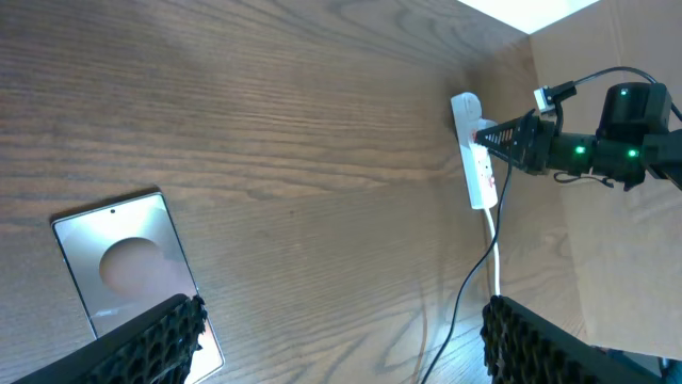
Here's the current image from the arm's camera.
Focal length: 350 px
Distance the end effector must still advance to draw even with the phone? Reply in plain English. Along the gripper's pointing direction, the phone lies ahead of the fingertips by 0.154 m.
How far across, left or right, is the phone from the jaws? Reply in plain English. The side offset from the fingertips to the phone works out to 0.177 m left.
